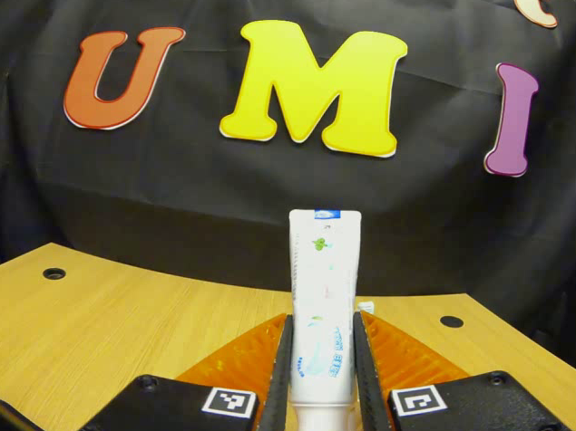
<question>Estimate the distance between the camera and the spot at (x=194, y=372).
[A] 3.5 in
[B] 5.7 in</question>
<answer>A</answer>
<question>What's the depth to the spot at (x=310, y=245)?
[A] 10.1 in
[B] 5.4 in</question>
<answer>B</answer>
<question>What distance separates the spot at (x=88, y=195) from the camera?
[A] 6.2 in
[B] 11.5 in
[C] 21.1 in
[D] 38.7 in</question>
<answer>C</answer>
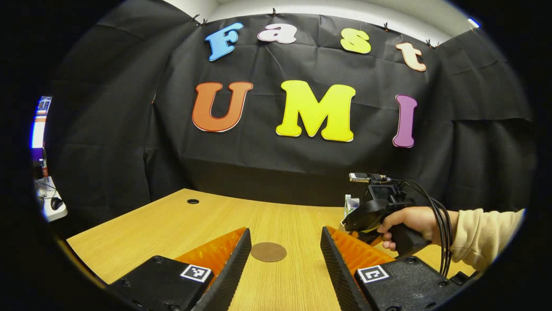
<question>Estimate the distance between the camera and the spot at (x=310, y=62).
[A] 13.7 in
[B] 28.2 in
[C] 58.0 in</question>
<answer>B</answer>
<question>What's the depth to the spot at (x=245, y=70)?
[A] 29.0 in
[B] 55.1 in</question>
<answer>A</answer>
<question>What distance separates the spot at (x=168, y=230) from the camera?
[A] 14.4 in
[B] 7.8 in</question>
<answer>A</answer>
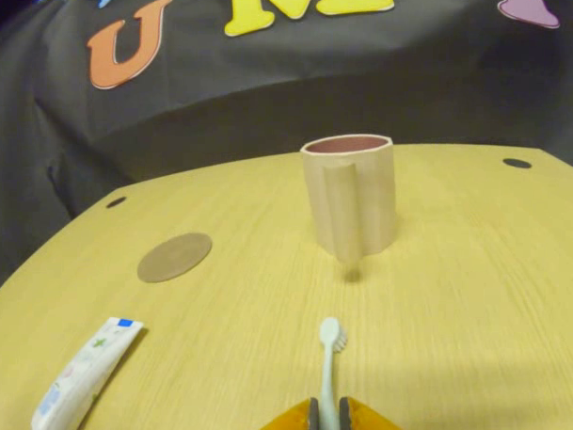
<question>Estimate the distance between the camera and the spot at (x=394, y=73).
[A] 20.1 in
[B] 13.2 in
[C] 8.6 in</question>
<answer>A</answer>
<question>What's the depth to the spot at (x=148, y=344)?
[A] 3.6 in
[B] 7.3 in
[C] 14.8 in
[D] 1.8 in</question>
<answer>B</answer>
<question>What distance separates the spot at (x=230, y=357) from the camera?
[A] 3.3 in
[B] 1.7 in
[C] 6.4 in
[D] 12.4 in</question>
<answer>C</answer>
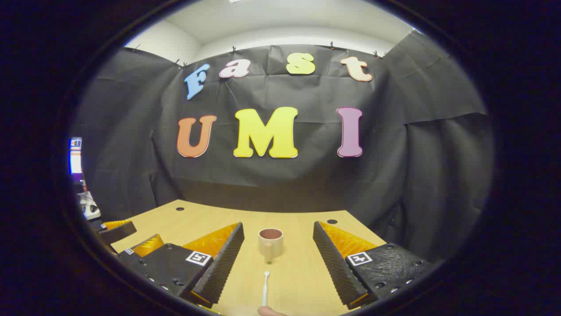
<question>Estimate the distance between the camera and the spot at (x=270, y=234).
[A] 15.7 in
[B] 9.3 in</question>
<answer>A</answer>
<question>What's the depth to the spot at (x=257, y=199)?
[A] 19.8 in
[B] 44.0 in
[C] 29.5 in</question>
<answer>C</answer>
<question>What distance separates the spot at (x=383, y=102) from the camera?
[A] 16.8 in
[B] 25.8 in</question>
<answer>B</answer>
